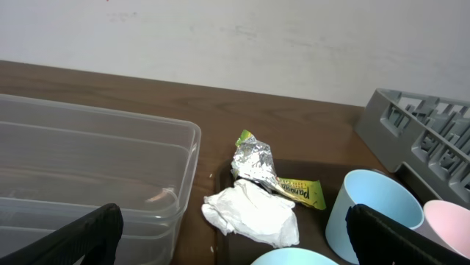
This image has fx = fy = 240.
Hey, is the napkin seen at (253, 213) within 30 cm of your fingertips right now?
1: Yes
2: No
1
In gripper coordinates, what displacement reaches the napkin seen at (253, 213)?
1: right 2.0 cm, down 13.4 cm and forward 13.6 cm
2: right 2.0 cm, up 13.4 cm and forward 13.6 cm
1
